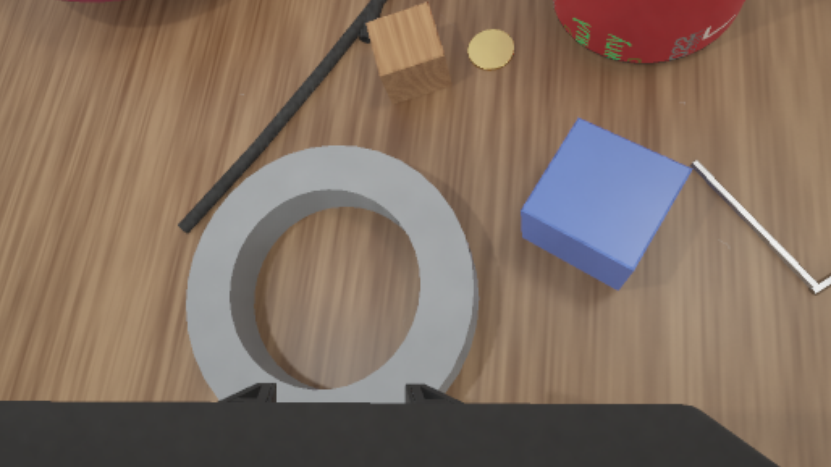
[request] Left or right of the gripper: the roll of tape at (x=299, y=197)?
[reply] Left.
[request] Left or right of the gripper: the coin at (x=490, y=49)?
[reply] Right.
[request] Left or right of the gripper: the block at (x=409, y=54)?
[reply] Right.
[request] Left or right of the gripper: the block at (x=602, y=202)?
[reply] Right.
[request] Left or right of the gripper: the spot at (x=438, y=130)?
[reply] Right.
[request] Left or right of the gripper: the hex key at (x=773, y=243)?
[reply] Right.
